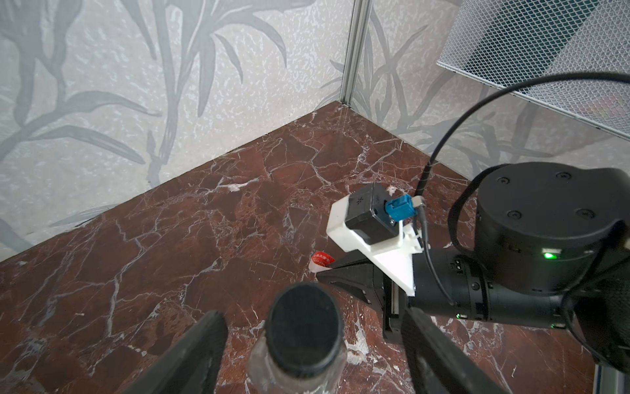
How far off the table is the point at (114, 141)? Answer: Its height is 9.6 centimetres.
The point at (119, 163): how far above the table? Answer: Its height is 5.8 centimetres.
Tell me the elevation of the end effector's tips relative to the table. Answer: The drop is 25.2 centimetres.
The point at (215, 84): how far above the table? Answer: Its height is 13.3 centimetres.
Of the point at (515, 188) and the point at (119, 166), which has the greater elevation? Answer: It's the point at (515, 188).
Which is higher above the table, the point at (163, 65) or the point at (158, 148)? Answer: The point at (163, 65) is higher.
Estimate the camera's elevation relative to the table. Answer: The camera is at 35.7 centimetres.
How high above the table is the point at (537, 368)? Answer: Its height is 0.0 centimetres.
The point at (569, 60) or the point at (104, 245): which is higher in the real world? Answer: The point at (569, 60) is higher.
